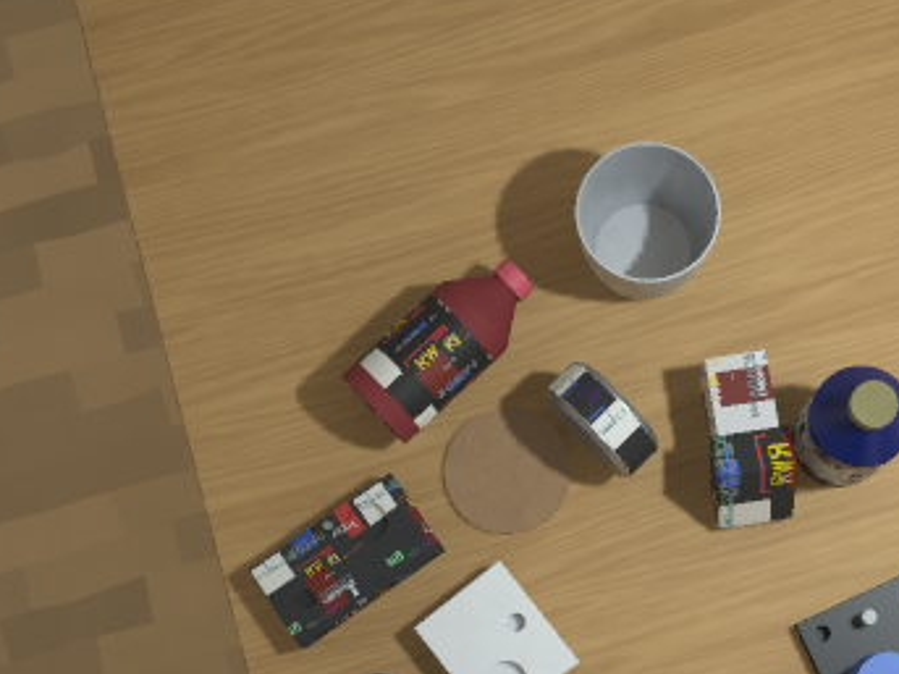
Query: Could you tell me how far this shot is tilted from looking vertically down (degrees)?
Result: about 14 degrees
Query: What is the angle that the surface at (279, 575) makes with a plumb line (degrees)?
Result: about 90 degrees
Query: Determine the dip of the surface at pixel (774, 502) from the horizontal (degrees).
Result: about 65 degrees
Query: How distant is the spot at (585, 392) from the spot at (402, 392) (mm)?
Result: about 127 mm
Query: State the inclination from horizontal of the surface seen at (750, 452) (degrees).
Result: about 25 degrees
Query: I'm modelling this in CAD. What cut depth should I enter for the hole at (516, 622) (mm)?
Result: about 11 mm
